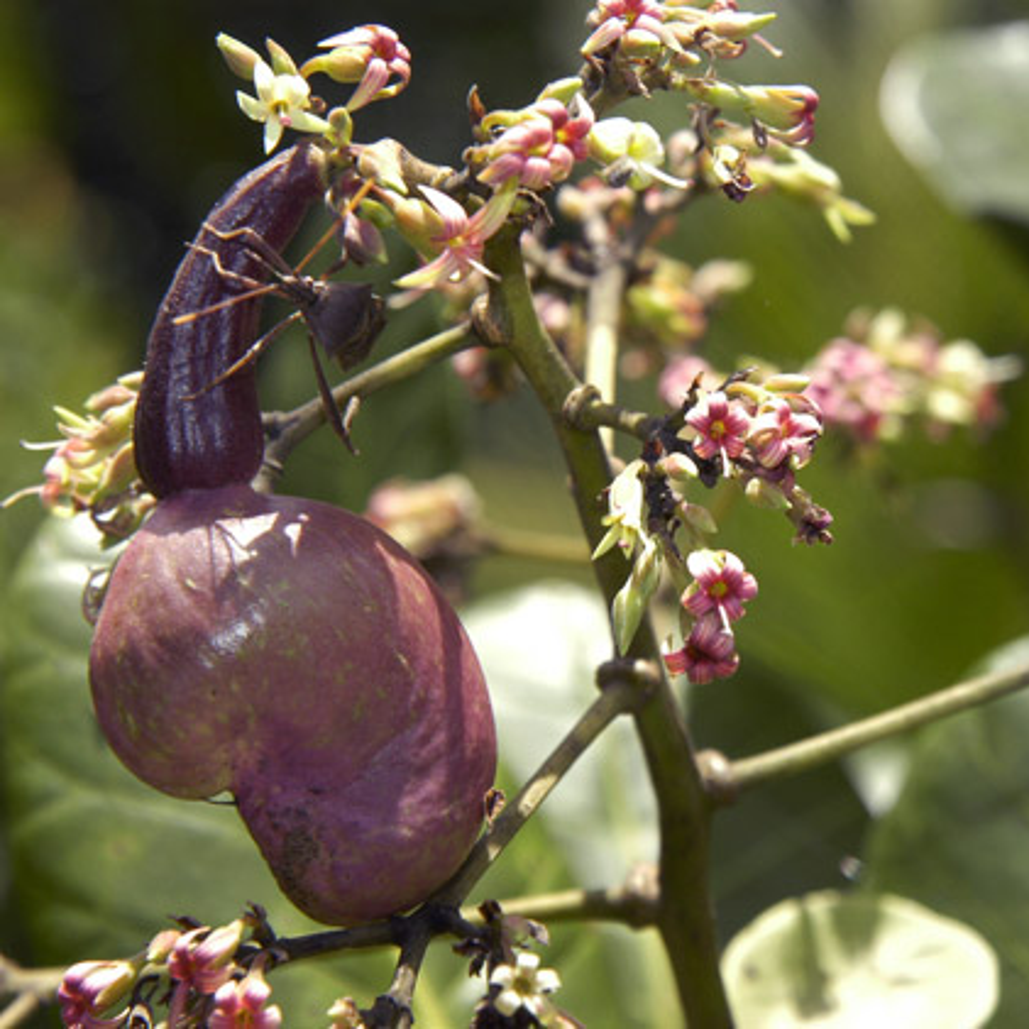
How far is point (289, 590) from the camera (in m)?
0.395
